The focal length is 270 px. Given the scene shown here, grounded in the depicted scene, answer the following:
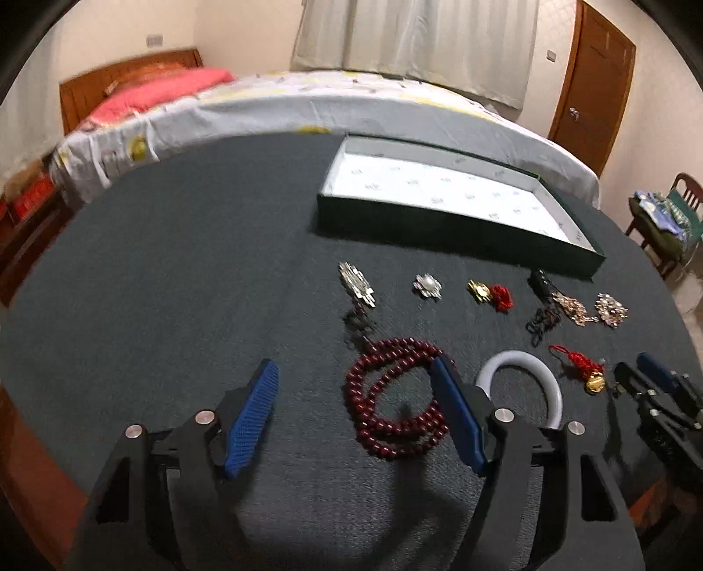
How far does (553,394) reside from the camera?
134mm

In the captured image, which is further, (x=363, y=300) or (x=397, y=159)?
(x=397, y=159)

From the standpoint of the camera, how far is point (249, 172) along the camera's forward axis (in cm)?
32.2

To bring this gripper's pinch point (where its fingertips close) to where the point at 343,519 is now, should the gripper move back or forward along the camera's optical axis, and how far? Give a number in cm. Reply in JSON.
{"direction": "back", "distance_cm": 3.6}

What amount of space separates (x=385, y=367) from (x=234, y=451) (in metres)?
0.104

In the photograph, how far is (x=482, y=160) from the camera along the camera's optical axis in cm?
34.8

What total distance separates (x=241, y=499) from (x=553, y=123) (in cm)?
259.3

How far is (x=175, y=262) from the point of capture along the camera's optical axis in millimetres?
197

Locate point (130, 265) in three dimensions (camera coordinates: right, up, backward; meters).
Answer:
(-0.215, 0.028, -0.191)

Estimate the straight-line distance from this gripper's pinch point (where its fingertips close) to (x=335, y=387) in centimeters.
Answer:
2.4

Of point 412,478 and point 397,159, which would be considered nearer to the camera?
point 412,478

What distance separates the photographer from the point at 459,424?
79 mm

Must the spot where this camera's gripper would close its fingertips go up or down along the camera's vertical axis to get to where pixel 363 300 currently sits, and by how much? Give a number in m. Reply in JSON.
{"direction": "up", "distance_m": 0.030}

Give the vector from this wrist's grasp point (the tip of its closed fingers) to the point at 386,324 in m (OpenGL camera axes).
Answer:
(0.021, 0.015, -0.043)

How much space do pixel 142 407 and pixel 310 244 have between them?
0.588 ft

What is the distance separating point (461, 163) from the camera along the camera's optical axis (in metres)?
0.356

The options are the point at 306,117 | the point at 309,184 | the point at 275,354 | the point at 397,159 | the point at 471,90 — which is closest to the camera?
the point at 275,354

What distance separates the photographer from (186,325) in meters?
0.159

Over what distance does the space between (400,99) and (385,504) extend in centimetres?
67.5

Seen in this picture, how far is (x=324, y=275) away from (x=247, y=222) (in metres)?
0.105

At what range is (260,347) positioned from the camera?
15.5 cm

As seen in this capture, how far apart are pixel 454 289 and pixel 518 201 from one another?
0.813 ft

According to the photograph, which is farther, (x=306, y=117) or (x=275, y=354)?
(x=306, y=117)

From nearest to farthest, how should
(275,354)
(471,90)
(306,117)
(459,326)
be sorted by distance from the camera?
(275,354) < (459,326) < (306,117) < (471,90)

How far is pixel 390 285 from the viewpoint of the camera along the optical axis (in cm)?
19.8

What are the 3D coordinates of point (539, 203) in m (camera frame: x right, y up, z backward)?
(0.298, 0.147, -0.343)

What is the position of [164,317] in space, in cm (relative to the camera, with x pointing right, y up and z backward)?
(-13.8, -1.7, -16.0)
